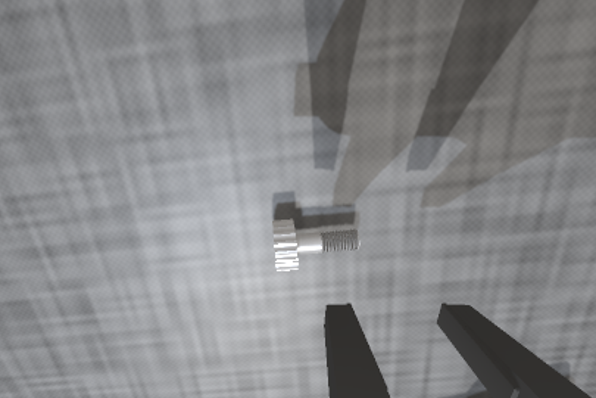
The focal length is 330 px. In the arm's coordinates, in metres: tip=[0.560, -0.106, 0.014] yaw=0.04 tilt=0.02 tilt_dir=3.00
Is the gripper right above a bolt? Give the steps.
Bolt: at (308, 243)
Going straight down, the gripper lands at: (351, 239)
Offset right in the picture ≈ -0.020 m
Offset up in the picture ≈ 0.005 m
Picture right, in the arm's axes = (cos(yaw), sin(yaw)) = (cos(0.04), sin(0.04)) = (0.999, 0.040)
Picture up, in the arm's axes = (-sin(yaw), cos(yaw)) = (-0.040, 0.999)
Move = offset right · picture right + offset up · picture up = -0.020 · (0.999, 0.040) + 0.005 · (-0.040, 0.999) = (-0.020, 0.004) m
Goal = tip + move = (0.560, -0.106) + (-0.020, 0.004) = (0.540, -0.102) m
Distance to move = √((-0.020)² + 0.004²) = 0.02040 m
Lined up (within 0.02 m)? 0.02040 ≥ 0.02, so no
